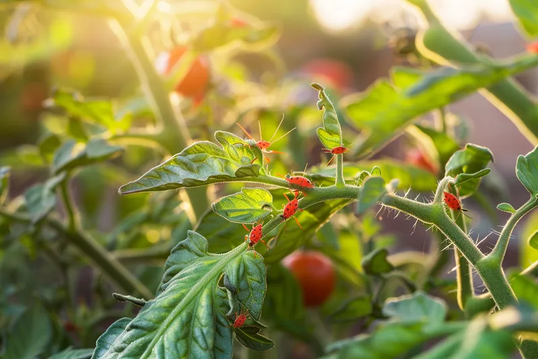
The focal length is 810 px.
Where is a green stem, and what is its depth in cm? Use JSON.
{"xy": [161, 108], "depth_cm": 61.3}
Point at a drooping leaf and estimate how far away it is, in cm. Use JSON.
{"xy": [203, 166], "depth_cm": 40.1}
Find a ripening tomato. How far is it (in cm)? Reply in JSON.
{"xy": [312, 275], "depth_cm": 74.2}
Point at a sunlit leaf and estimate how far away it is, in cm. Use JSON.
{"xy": [194, 304], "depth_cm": 39.0}
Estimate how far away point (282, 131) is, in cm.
71.1
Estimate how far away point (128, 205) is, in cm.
87.5
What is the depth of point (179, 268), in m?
0.41
